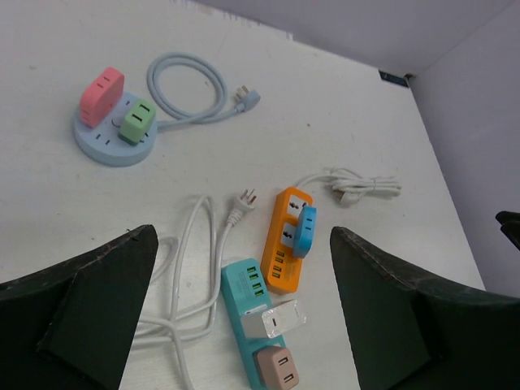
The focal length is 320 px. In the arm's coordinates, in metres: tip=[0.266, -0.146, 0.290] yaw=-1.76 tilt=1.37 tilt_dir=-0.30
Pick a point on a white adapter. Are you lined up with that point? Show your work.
White adapter: pixel (275, 321)
Going straight down, the gripper lands at: (137, 304)
Offset right in the picture ≈ 0.133 m
Offset up in the picture ≈ -0.018 m
Picture right, in the arm's axes = (cos(yaw), sin(yaw)) = (cos(-1.76), sin(-1.76)) = (-0.188, -0.982)
Picture up, in the arm's axes = (-sin(yaw), cos(yaw)) = (0.982, -0.188)
Move = offset right × picture right + offset up × picture up = 0.133 × (-0.188, -0.982) + (-0.018) × (0.982, -0.188) = (-0.043, -0.127) m
Goal = tip + move = (0.266, -0.146) + (-0.043, -0.127) = (0.223, -0.273) m
Distance to move = √((-0.043)² + (-0.127)²) = 0.134 m
Lined up (within 0.02 m)? 0.134 ≥ 0.02, so no
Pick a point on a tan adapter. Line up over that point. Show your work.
Tan adapter: pixel (276, 370)
Going straight down, the gripper lands at: (137, 304)
Offset right in the picture ≈ 0.140 m
Offset up in the picture ≈ -0.066 m
Picture right, in the arm's axes = (cos(yaw), sin(yaw)) = (cos(-1.76), sin(-1.76)) = (-0.188, -0.982)
Picture up, in the arm's axes = (-sin(yaw), cos(yaw)) = (0.982, -0.188)
Move = offset right × picture right + offset up × picture up = 0.140 × (-0.188, -0.982) + (-0.066) × (0.982, -0.188) = (-0.091, -0.125) m
Goal = tip + move = (0.266, -0.146) + (-0.091, -0.125) = (0.175, -0.271) m
Distance to move = √((-0.091)² + (-0.125)²) = 0.155 m
Lined up before the move (within 0.02 m)? 0.155 ≥ 0.02, so no
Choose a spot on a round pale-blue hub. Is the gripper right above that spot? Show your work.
Round pale-blue hub: pixel (110, 138)
Going straight down, the gripper lands at: (137, 304)
Offset right in the picture ≈ -0.070 m
Offset up in the picture ≈ 0.190 m
Picture right, in the arm's axes = (cos(yaw), sin(yaw)) = (cos(-1.76), sin(-1.76)) = (-0.188, -0.982)
Picture up, in the arm's axes = (-sin(yaw), cos(yaw)) = (0.982, -0.188)
Move = offset right × picture right + offset up × picture up = -0.070 × (-0.188, -0.982) + 0.190 × (0.982, -0.188) = (0.200, 0.033) m
Goal = tip + move = (0.266, -0.146) + (0.200, 0.033) = (0.466, -0.113) m
Distance to move = √(0.200² + 0.033²) = 0.203 m
Lined up (within 0.02 m)? 0.203 ≥ 0.02, so no
